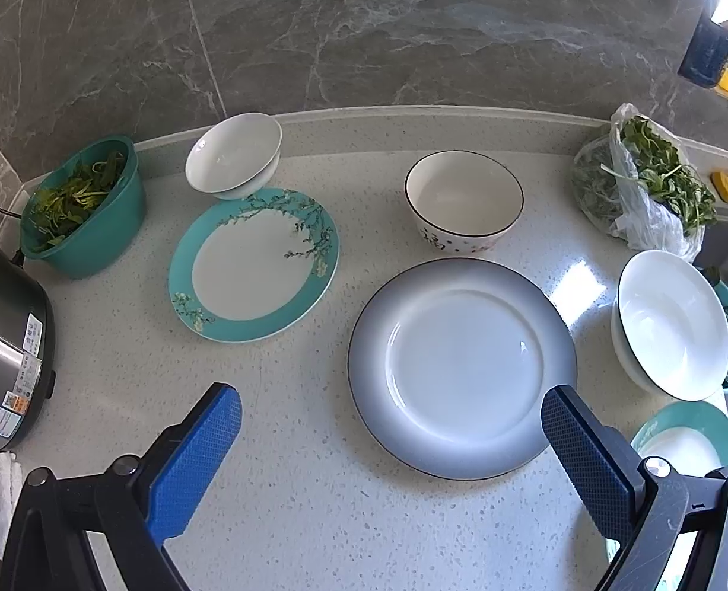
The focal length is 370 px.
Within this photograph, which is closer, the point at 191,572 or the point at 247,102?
the point at 191,572

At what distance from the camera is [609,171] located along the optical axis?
31.6 centimetres

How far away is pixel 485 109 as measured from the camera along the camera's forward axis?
383mm

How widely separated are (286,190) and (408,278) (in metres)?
0.175

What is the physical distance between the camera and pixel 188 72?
1.082 feet

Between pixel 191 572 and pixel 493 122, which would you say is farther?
pixel 493 122

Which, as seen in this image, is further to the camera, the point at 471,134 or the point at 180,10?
the point at 471,134

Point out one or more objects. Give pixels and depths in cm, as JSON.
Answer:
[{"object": "speckled white stone countertop", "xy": [307, 527], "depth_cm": 25.0}, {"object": "small plain white bowl", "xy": [236, 156], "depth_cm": 38.7}, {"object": "grey-rimmed white ceramic dinner plate", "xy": [461, 367], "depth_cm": 29.6}]

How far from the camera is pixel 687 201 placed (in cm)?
29.9

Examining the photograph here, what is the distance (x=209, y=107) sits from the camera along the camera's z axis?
377 mm

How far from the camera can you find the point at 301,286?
344mm

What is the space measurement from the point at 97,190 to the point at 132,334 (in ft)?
0.616

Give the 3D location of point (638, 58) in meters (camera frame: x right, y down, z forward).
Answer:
(0.330, -0.293, 0.285)

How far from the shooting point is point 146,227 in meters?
0.406

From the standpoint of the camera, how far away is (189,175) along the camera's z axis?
14.05 inches

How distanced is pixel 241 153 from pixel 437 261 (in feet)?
0.831

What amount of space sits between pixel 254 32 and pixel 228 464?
415 mm

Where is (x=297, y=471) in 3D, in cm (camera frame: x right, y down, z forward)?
(-5.6, 14.3, 27.2)
